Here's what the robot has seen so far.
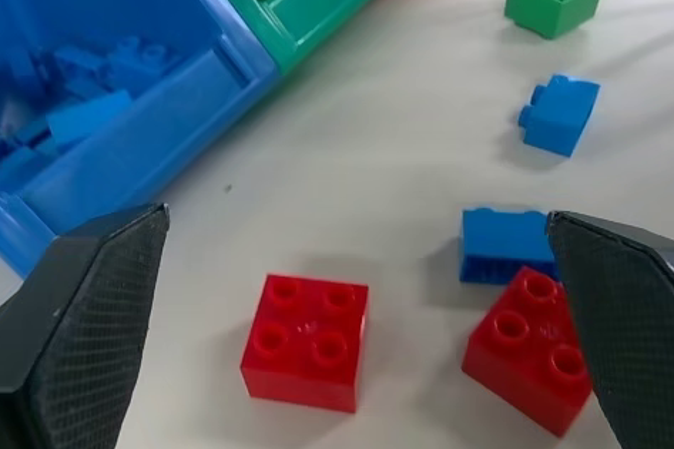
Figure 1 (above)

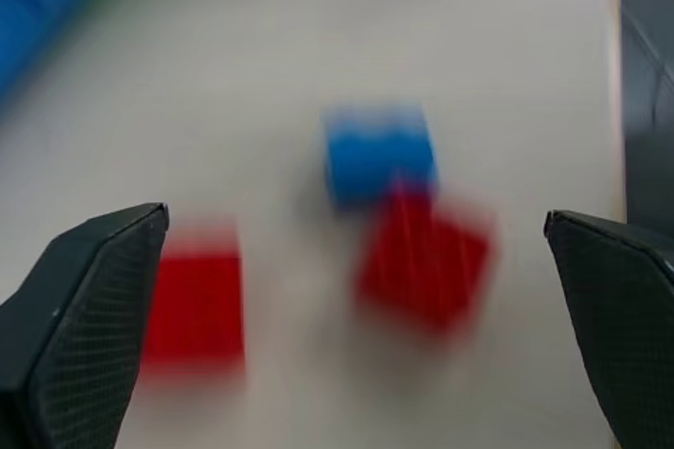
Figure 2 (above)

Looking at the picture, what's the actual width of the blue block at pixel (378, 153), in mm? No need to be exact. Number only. 33
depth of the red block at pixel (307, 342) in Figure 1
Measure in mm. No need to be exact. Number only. 154
